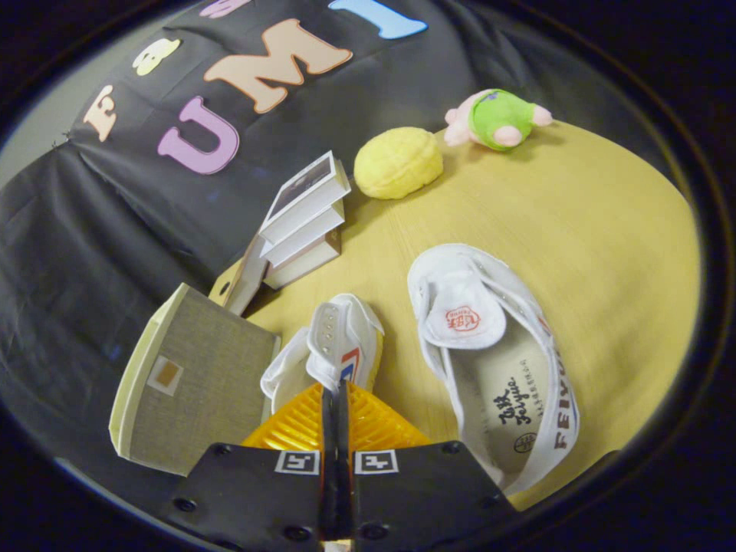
(1) Are the camera and the storage box at (188, 376) separated by more than 50 centimetres?
Solution: no
(2) Not the pixel distance, the real one: how far is the point at (208, 364) from the storage box at (188, 376)? A rough figure will do.
Solution: ~3 centimetres
(3) the depth at the point at (361, 392)? A rough figure will do.
Solution: ~12 centimetres
(4) Find the distance between the point at (478, 208) and the point at (361, 392). A rough figure will do.
Solution: ~28 centimetres
(5) Does the point at (476, 354) lie beyond 7 centimetres of the camera?
Solution: yes
(6) Guess how far the point at (459, 139) is from the lens. A rough figure will do.
Solution: ~34 centimetres
(7) Who's closer to the camera, the point at (478, 208) or the point at (208, 364)?
Solution: the point at (208, 364)
